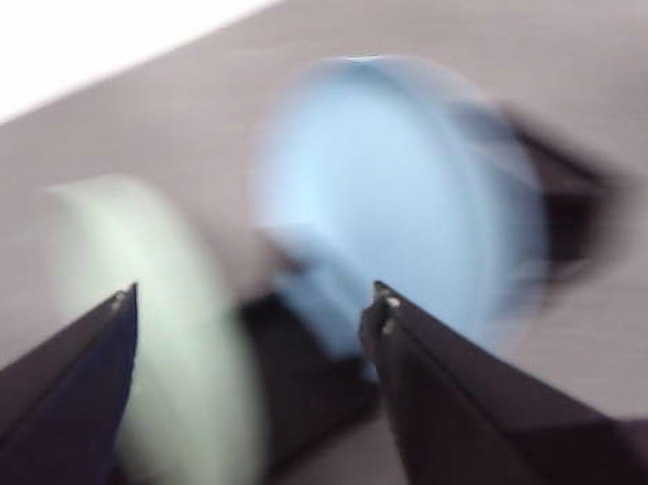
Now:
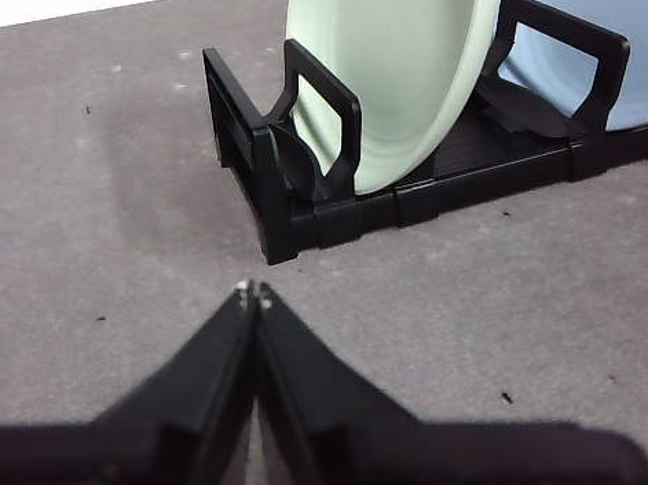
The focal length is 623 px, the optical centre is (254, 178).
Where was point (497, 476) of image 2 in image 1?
on the gripper
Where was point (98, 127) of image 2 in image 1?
out of view
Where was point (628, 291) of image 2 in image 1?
out of view
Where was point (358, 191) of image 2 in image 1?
out of view
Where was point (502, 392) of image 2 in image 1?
out of view
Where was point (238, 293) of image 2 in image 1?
on the gripper
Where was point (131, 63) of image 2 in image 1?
out of view
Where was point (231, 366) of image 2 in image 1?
on the gripper
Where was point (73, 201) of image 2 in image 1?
out of view
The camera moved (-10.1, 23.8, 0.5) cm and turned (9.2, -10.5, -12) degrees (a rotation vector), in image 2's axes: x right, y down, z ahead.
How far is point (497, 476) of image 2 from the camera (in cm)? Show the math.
Same point in image 1: it moves with the camera, so can't triangulate
Depth by eye ≈ 5.1 cm
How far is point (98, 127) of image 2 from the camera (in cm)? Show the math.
Same point in image 1: out of view, so can't triangulate
Depth by eye ≈ 49.4 cm
